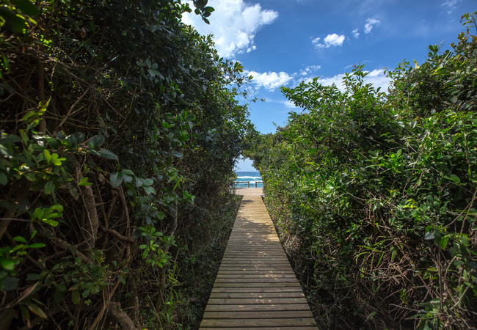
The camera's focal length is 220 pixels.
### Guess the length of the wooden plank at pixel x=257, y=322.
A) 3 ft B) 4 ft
B)

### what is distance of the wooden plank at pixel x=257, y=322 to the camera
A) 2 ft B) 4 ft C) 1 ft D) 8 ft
D)

